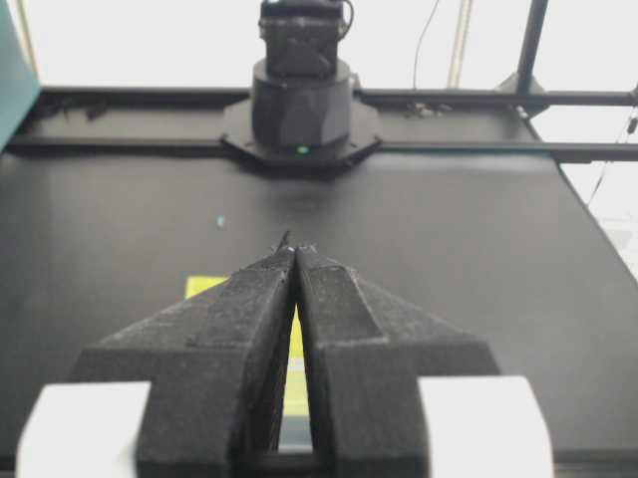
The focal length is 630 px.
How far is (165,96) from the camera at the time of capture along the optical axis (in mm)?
790

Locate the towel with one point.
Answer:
(204, 285)
